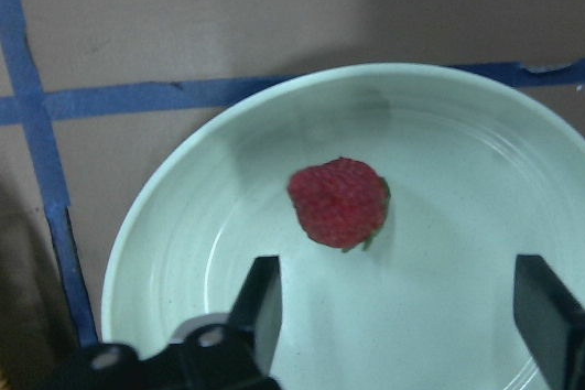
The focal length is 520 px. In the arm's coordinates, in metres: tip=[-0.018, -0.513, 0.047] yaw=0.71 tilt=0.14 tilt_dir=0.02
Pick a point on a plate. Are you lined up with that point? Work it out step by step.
Plate: pixel (398, 328)
Going straight down, the gripper lands at: (384, 228)
Error right in the image ≈ 0.006 m
Error up in the image ≈ -0.048 m
Image right, in the arm's axes = (cos(yaw), sin(yaw)) = (cos(0.71), sin(0.71)) = (0.758, 0.652)
Image up, in the arm's axes = (-sin(yaw), cos(yaw)) = (-0.652, 0.758)
Move = error right · image right + error up · image up = 0.006 · (0.758, 0.652) + (-0.048) · (-0.652, 0.758) = (0.036, -0.032) m
Target = tip + move = (-0.018, -0.513) + (0.036, -0.032) = (0.018, -0.545) m
Distance to move = √(0.036² + (-0.032)²) = 0.048 m
Lined up (within 0.02 m)? 0.048 ≥ 0.02, so no
